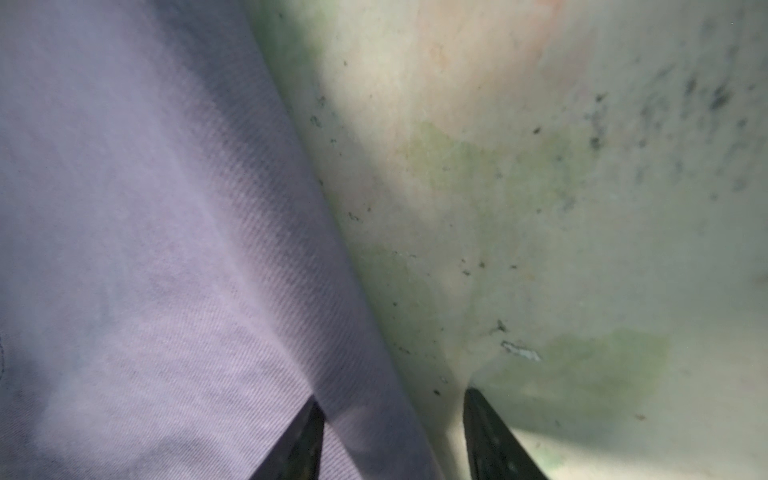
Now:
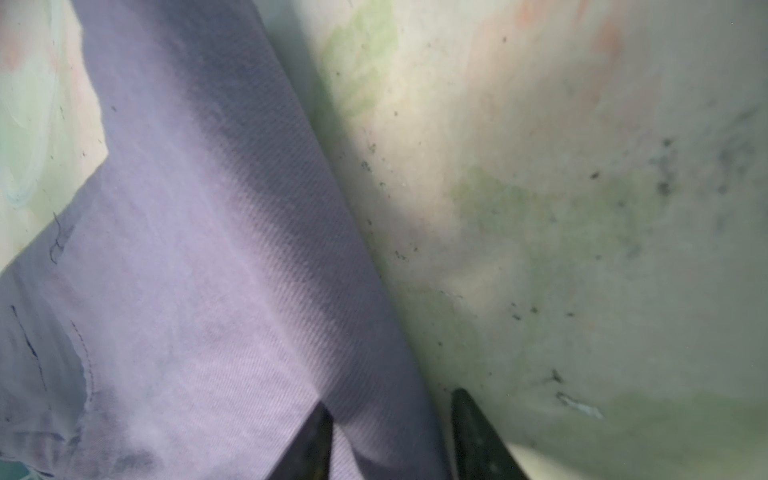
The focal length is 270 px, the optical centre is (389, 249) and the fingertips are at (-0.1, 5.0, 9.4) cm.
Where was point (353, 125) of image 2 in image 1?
[299, 75]
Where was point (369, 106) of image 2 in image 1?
[317, 54]
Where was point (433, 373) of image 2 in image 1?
[389, 334]
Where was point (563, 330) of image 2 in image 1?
[507, 282]
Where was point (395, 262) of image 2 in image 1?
[349, 223]
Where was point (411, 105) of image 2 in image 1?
[360, 54]
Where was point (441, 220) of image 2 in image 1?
[393, 178]
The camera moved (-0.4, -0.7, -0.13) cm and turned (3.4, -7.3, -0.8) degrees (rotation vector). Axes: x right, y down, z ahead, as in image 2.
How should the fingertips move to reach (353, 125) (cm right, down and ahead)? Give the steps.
Match in image 1: (299, 75)
Lens distortion: small
Without the rotation = (299, 75) rotated by (-3.4, 7.3, 0.8) degrees = (340, 101)
Parallax in y = 101 - 125 = -24 px
Pixels from centre = 101 - 249 = -148 px
Depth = (focal length × move down - pixels from centre × move ahead) / parallax = (270 × (-0.7) - (-148) × (-0.13)) / (-24) = (-189 - 19.24) / (-24) = -208.24 / (-24) = 8.7 cm
Right of the camera ≈ -1.2 cm
Down from the camera ≈ -3.8 cm
Offset = (right, down, depth) - fingertips = (-1.2, -3.8, 8.7) - (-0.1, 5.0, 9.4) = (-1.1, -8.8, -0.7) cm
Between the fingers? no
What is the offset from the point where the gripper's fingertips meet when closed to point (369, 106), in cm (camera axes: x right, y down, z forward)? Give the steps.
Match in image 1: (317, 54)
Lens distortion: small
Without the rotation = (317, 54) rotated by (-3.4, 7.3, 0.8) degrees = (357, 81)
Parallax in y = 81 - 106 = -25 px
Pixels from centre = 81 - 249 = -168 px
Depth = (focal length × move down - pixels from centre × move ahead) / parallax = (270 × (-0.7) - (-168) × (-0.13)) / (-25) = (-189 - 21.84) / (-25) = -210.84 / (-25) = 8.4 cm
Right of the camera ≈ -0.6 cm
Down from the camera ≈ -4.2 cm
Offset = (right, down, depth) - fingertips = (-0.6, -4.2, 8.4) - (-0.1, 5.0, 9.4) = (-0.5, -9.2, -1.0) cm
Between the fingers? no
